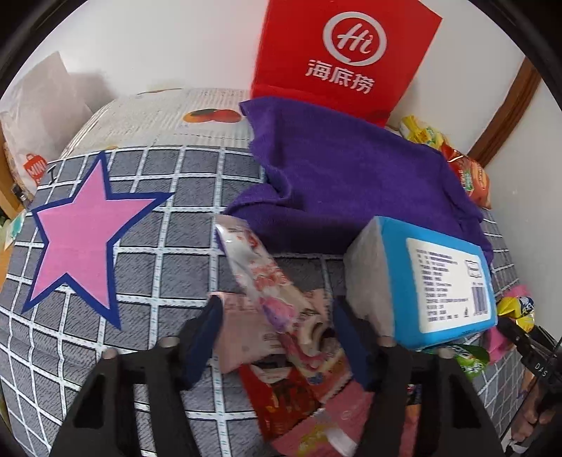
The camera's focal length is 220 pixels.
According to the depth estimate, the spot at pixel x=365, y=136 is 0.271 m from the camera.
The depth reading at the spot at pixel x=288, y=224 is 0.145 m.
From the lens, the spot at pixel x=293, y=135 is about 0.243 m away.
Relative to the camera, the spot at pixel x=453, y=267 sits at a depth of 0.124 m.
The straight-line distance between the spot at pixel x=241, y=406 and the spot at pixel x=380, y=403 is 0.097 m.
